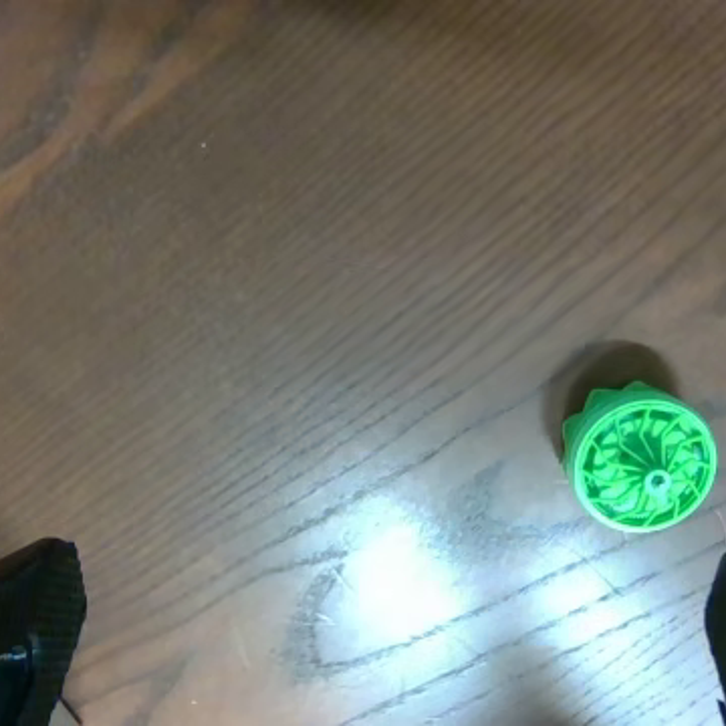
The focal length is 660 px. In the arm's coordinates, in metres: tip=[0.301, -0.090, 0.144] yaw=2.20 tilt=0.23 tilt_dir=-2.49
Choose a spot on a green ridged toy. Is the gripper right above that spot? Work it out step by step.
Green ridged toy: at (640, 440)
Where the gripper would land: (389, 371)
Offset right in the picture ~ 0.087 m
Offset up in the picture ~ -0.019 m
Picture right, in the arm's axes = (cos(yaw), sin(yaw)) = (cos(2.20), sin(2.20)) = (-0.589, 0.808)
Picture up, in the arm's axes = (-sin(yaw), cos(yaw)) = (-0.808, -0.589)
Move = offset right * picture right + offset up * picture up = 0.087 * (-0.589, 0.808) + (-0.019) * (-0.808, -0.589) = (-0.036, 0.081) m
Goal = tip + move = (0.301, -0.090) + (-0.036, 0.081) = (0.265, -0.009) m
Distance to move = sqrt((-0.036)**2 + 0.081**2) = 0.089 m
Lined up (within 0.02 m)? 0.089 >= 0.02, so no
